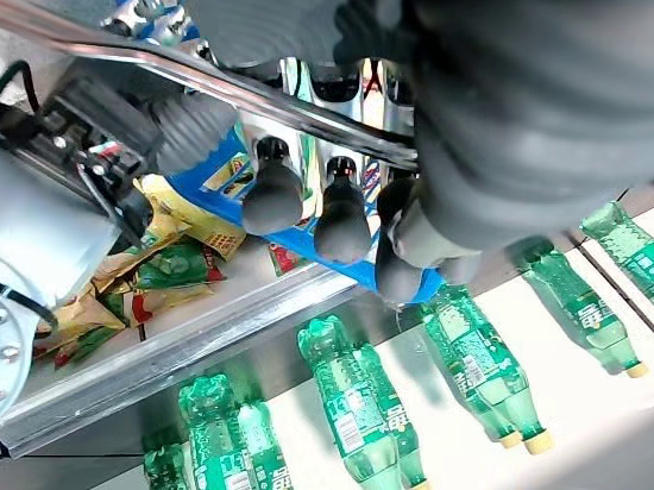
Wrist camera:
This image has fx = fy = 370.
Tell me the distance from the viewpoint to pixel (563, 404).
(A) 358 millimeters (B) 543 millimeters (C) 822 millimeters
B
Pixel (219, 231) and pixel (236, 8): which of them is farther from the lens?
(A) pixel (219, 231) (B) pixel (236, 8)
A
What is the Euclidean distance between pixel (236, 8) and pixel (219, 231)?
(A) 163 millimeters (B) 1154 millimeters (C) 602 millimeters (D) 314 millimeters
C
Checking: how far is pixel (327, 350) from my camera right now?
(A) 406 millimeters (B) 260 millimeters
A
Depth reading at pixel (517, 396)?
(A) 1409 millimeters (B) 193 millimeters (C) 726 millimeters (D) 375 millimeters
D
Is the camera more than 40 millimeters away from pixel (265, 60)?
(A) Yes (B) No
A
Tell me the distance from the viewpoint to pixel (257, 57).
(A) 88 millimeters (B) 314 millimeters (C) 134 millimeters (D) 205 millimeters
A
What distance is there between pixel (327, 350) and pixel (257, 57)?
(A) 97 millimeters (B) 51 millimeters (C) 186 millimeters (D) 357 millimeters
D
